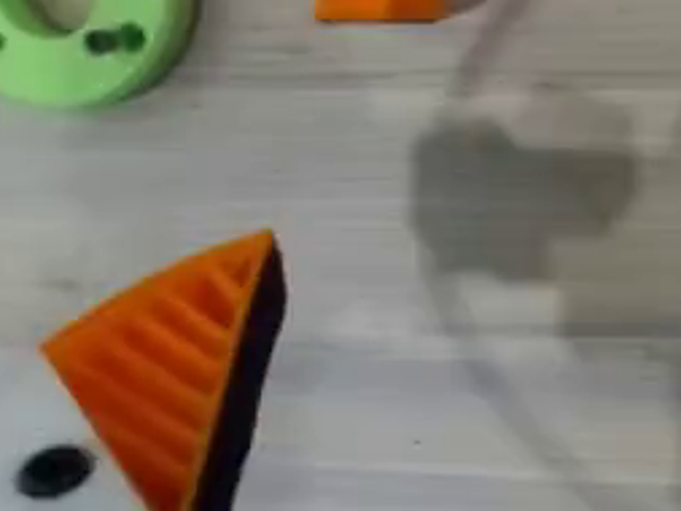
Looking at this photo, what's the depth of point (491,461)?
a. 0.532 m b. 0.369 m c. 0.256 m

b.

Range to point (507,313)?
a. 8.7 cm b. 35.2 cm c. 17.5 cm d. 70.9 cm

b.

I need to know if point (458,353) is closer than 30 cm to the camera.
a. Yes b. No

b.

